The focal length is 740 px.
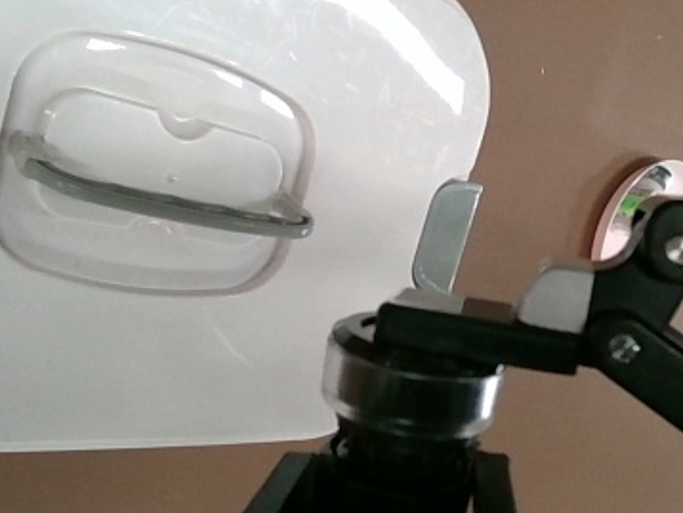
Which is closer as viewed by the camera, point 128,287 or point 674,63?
point 128,287

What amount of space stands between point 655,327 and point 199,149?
0.698 ft

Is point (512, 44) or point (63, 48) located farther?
point (512, 44)

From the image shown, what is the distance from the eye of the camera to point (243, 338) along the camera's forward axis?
0.34 meters

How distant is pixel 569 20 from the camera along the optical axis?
603 mm

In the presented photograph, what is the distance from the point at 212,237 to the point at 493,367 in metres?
0.19

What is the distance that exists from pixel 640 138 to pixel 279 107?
501mm

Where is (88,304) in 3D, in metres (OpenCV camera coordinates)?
(-0.096, 0.018, 0.300)

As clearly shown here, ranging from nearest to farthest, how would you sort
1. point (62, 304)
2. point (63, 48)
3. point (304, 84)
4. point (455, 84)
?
point (63, 48), point (62, 304), point (304, 84), point (455, 84)

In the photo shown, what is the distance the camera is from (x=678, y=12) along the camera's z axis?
0.68m

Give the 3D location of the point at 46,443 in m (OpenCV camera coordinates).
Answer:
(-0.114, 0.073, 0.306)

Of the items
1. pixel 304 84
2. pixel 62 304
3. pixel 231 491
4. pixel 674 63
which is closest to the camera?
pixel 62 304

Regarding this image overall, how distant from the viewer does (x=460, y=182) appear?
0.38 m

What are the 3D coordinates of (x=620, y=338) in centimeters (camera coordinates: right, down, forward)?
(5.3, 1.6, 13.5)

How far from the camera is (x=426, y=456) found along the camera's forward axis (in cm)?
14.1

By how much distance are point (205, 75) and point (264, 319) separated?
4.40 inches

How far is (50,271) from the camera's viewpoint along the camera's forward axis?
0.29 meters

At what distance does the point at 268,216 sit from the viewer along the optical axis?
0.31m

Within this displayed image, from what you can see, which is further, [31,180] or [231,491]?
[231,491]

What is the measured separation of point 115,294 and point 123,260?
0.047 ft

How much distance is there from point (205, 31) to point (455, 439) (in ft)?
0.68

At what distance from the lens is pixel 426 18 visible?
13.48 inches

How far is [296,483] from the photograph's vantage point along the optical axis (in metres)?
0.15
